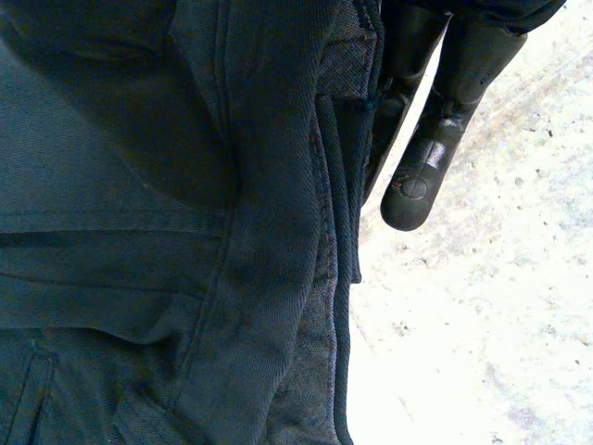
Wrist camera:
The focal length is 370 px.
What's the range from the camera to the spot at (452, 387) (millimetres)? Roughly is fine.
575 mm

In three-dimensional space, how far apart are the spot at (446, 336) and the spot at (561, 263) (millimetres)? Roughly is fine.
196 mm

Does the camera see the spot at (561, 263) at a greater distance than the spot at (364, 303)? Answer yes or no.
no

